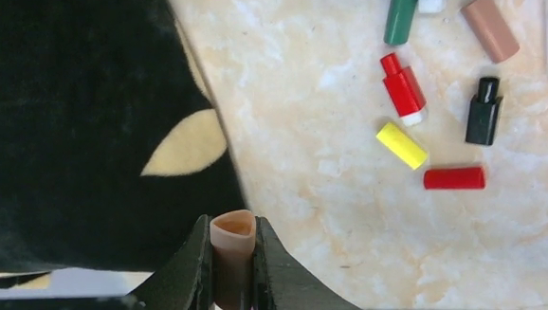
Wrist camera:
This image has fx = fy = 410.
<question>Is pixel <527, 122> more remote from the camera than pixel <257, 49>?
1) No
2) Yes</question>
<answer>1</answer>
<question>What is the distance between the camera and pixel <18, 80>?
1) 11.4 cm
2) 23.1 cm</question>
<answer>2</answer>
<question>Tell me how far into the scene pixel <269, 19> sits, measured from the camera.
1) 26.3 cm
2) 55.4 cm</question>
<answer>1</answer>
<question>Tell me: pixel <345, 185> or pixel <544, 49>, which is nearer the camera?
1) pixel <544, 49>
2) pixel <345, 185></question>
<answer>1</answer>
<question>what is distance of pixel <155, 38> to the camera
1) 17.3 cm
2) 28.1 cm</question>
<answer>2</answer>
